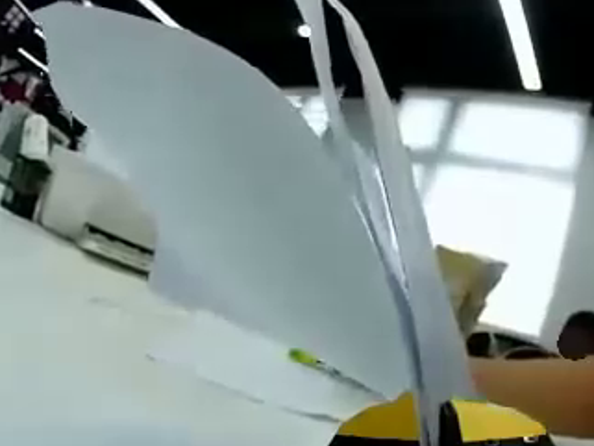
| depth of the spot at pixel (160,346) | 0.38 m |
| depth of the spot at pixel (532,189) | 2.34 m |
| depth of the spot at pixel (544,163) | 2.33 m |
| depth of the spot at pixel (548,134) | 2.38 m |
